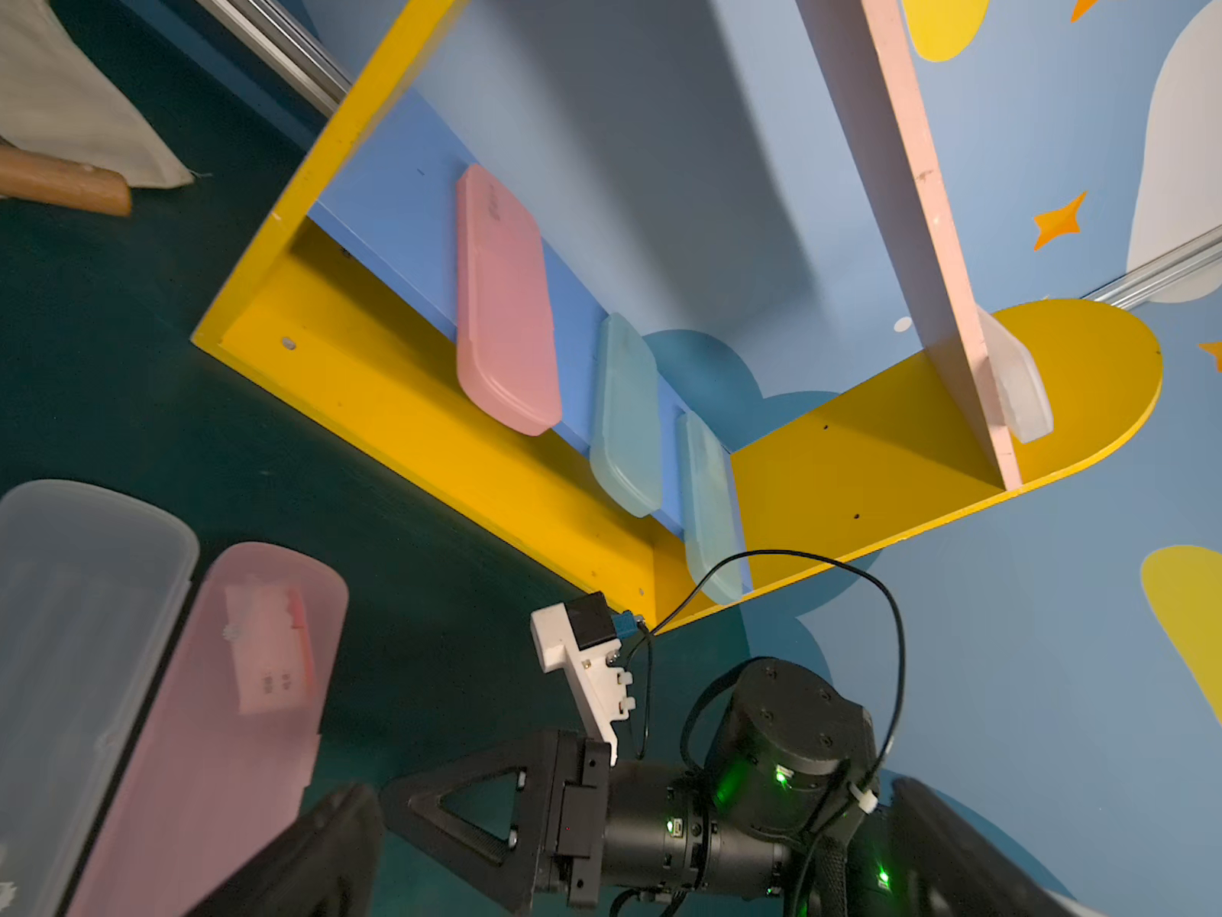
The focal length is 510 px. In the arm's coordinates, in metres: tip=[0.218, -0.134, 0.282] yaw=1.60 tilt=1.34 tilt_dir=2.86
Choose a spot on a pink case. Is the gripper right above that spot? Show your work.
Pink case: at (508, 345)
Spot straight below the gripper: (147, 896)
Gap right in the picture ≈ 0.015 m
Gap up in the picture ≈ 0.258 m
Picture right, in the arm's axes = (cos(yaw), sin(yaw)) = (cos(1.60), sin(1.60)) = (-0.029, 1.000)
Picture up, in the arm's axes = (-sin(yaw), cos(yaw)) = (-1.000, -0.029)
Move = gap right * picture right + gap up * picture up = 0.015 * (-0.029, 1.000) + 0.258 * (-1.000, -0.029) = (-0.258, 0.008) m
Goal = tip + move = (0.218, -0.134) + (-0.258, 0.008) = (-0.040, -0.126) m
Distance to move = sqrt((-0.258)^2 + 0.008^2) = 0.258 m
Lined up (within 0.02 m)? 0.258 >= 0.02, so no
